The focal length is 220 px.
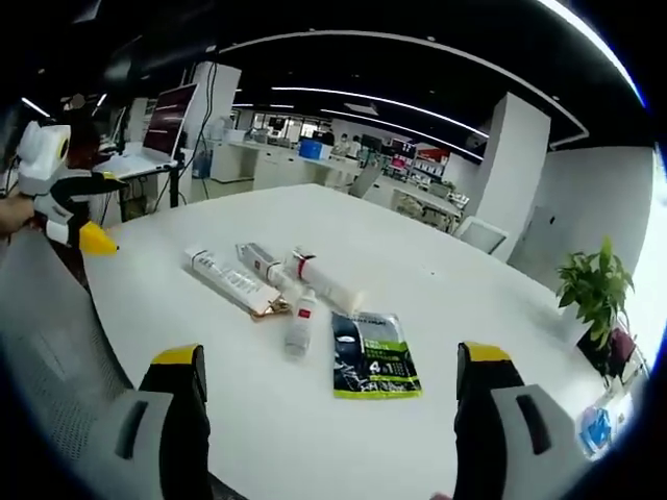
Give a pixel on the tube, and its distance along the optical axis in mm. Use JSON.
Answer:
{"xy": [230, 281], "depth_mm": 302}

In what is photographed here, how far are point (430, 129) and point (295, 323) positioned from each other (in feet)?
18.62

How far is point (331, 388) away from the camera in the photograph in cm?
21.5

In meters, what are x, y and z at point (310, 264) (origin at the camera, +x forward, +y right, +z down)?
(0.377, -0.037, 0.025)

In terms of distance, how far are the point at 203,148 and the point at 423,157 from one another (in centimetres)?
482.1

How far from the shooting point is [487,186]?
1.95 meters

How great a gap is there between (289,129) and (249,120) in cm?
116.7

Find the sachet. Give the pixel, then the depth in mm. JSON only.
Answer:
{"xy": [374, 357], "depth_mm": 262}

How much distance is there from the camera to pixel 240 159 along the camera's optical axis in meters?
3.26

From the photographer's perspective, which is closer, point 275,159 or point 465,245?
point 465,245

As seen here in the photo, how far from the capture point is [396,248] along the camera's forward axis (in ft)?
2.11

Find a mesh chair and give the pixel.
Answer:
(52, 344)

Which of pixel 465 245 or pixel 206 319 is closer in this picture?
pixel 206 319

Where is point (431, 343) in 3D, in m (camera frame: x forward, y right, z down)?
(0.311, 0.165, 0.154)

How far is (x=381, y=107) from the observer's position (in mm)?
4635

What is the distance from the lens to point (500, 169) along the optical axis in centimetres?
179.7

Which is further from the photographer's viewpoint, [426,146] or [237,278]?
[426,146]

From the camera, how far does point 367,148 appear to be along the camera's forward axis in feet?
16.43

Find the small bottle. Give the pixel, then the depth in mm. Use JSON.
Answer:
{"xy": [301, 320], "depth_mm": 265}

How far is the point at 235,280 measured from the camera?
30.8 centimetres

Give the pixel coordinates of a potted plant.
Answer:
(597, 293)

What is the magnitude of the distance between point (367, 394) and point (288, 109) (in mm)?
6286
